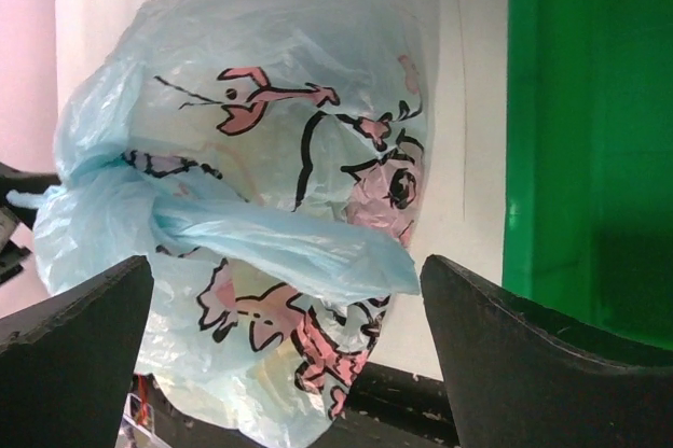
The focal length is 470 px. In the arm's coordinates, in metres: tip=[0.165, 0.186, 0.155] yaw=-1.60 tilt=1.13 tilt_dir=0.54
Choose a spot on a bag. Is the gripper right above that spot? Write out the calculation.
Bag: at (242, 136)
Spot straight below the gripper: (337, 261)
Error right in the image ≈ -0.077 m
Error up in the image ≈ 0.054 m
Image right, in the arm's axes = (cos(yaw), sin(yaw)) = (cos(-1.60), sin(-1.60)) = (-0.029, -1.000)
Image up, in the arm's axes = (-sin(yaw), cos(yaw)) = (1.000, -0.029)
Move = error right × image right + error up × image up = -0.077 × (-0.029, -1.000) + 0.054 × (1.000, -0.029) = (0.056, 0.075) m
Target = tip + move = (0.165, 0.186) + (0.056, 0.075) = (0.221, 0.261) m
Length of the move = √(0.056² + 0.075²) = 0.094 m
Lined up (within 0.02 m)? 0.094 ≥ 0.02, so no
